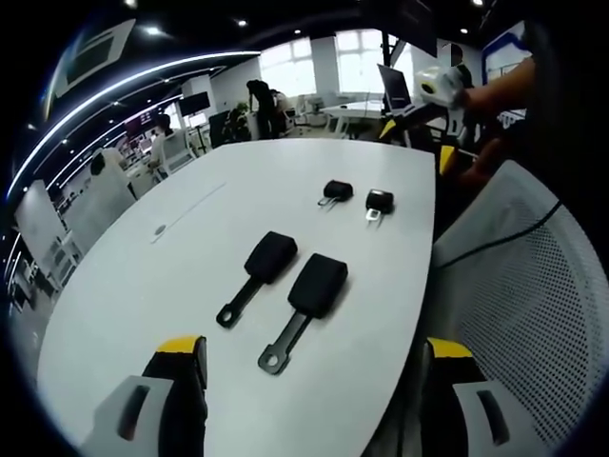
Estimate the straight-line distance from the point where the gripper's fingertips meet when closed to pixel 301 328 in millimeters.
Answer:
109

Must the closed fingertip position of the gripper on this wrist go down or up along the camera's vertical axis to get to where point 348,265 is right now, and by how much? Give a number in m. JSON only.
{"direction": "up", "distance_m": 0.026}

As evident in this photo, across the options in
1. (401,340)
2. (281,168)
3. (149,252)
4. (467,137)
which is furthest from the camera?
(281,168)

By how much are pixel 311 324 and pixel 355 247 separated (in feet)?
0.447

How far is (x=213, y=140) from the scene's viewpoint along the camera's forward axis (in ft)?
7.267

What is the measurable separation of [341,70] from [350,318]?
4.620 m

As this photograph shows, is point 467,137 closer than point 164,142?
Yes

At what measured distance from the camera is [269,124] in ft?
8.757

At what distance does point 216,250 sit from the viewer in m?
0.337

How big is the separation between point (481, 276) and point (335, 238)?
22.2 cm

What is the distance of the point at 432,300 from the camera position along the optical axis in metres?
0.231

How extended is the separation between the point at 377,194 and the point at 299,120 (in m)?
4.338

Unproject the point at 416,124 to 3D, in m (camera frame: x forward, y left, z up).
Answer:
(0.278, -0.183, 0.208)

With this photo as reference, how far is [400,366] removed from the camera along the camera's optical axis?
0.169 metres

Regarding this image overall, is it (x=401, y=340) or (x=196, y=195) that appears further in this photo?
(x=196, y=195)

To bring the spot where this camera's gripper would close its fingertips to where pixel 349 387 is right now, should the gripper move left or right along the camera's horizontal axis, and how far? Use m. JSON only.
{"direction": "right", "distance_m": 0.034}

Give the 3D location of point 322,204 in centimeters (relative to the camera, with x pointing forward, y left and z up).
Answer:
(38.4, -1.8, 7.3)

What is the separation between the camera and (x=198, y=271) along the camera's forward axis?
30.5cm

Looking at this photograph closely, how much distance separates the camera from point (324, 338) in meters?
0.208

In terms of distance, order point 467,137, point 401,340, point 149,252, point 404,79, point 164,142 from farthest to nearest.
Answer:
1. point 164,142
2. point 404,79
3. point 149,252
4. point 467,137
5. point 401,340

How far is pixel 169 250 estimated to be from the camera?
360mm

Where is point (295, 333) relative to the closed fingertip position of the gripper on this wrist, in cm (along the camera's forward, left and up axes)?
(9.6, 2.3, -4.5)

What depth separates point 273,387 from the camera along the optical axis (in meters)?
0.170

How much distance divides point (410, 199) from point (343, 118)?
1986 mm

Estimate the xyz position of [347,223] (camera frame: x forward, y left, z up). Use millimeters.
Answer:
(345, -61, 33)

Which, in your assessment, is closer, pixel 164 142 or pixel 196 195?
pixel 196 195

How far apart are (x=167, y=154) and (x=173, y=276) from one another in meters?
2.449
